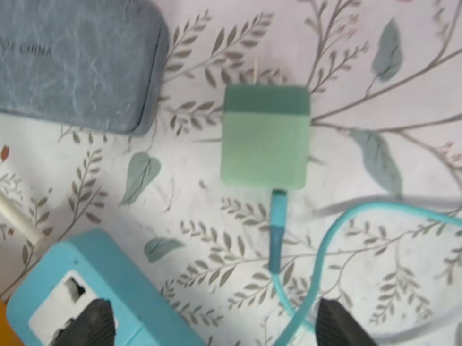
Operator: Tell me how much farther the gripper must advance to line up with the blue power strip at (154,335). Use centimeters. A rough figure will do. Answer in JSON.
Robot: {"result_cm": 3}
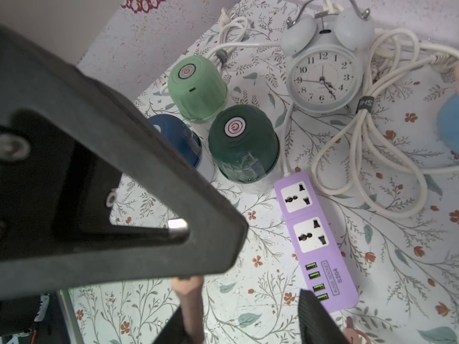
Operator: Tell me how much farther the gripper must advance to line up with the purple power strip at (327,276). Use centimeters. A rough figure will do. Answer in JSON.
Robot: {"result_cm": 11}
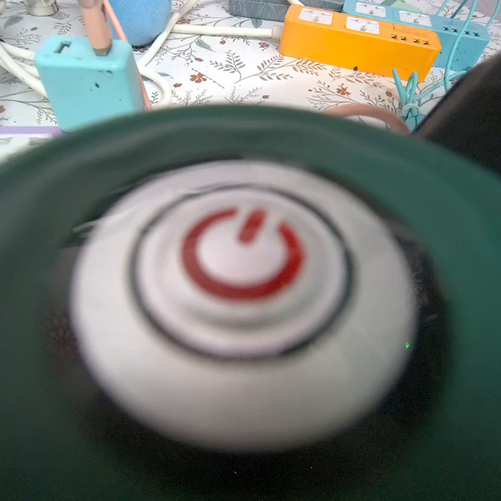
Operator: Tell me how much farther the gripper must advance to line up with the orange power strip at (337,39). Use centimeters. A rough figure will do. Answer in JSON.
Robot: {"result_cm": 27}
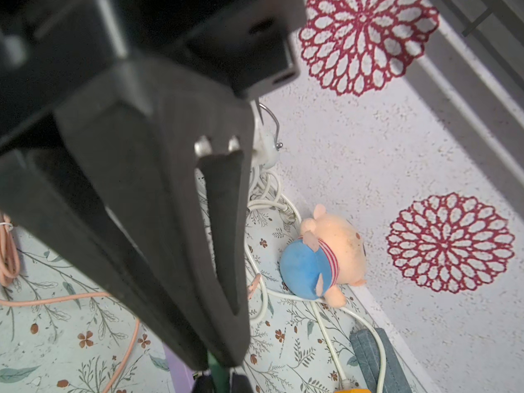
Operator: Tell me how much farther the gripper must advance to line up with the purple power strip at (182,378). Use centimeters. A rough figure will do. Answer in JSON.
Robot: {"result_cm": 13}
